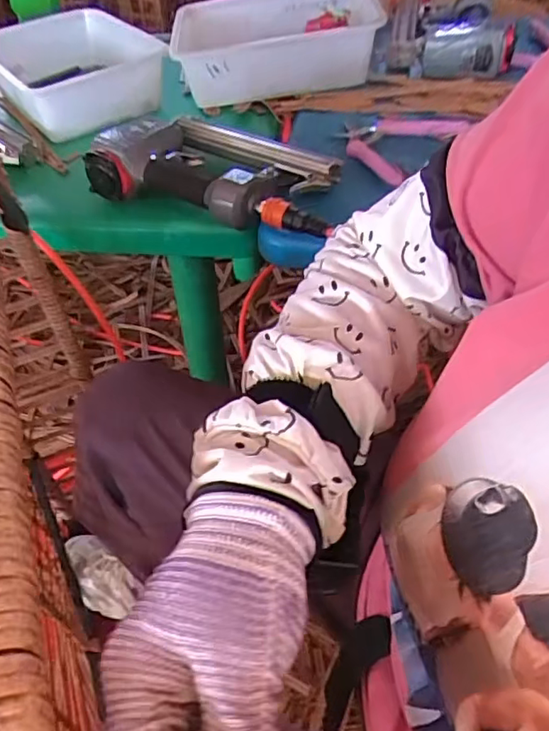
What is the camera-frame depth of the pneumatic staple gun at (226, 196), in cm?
59.6
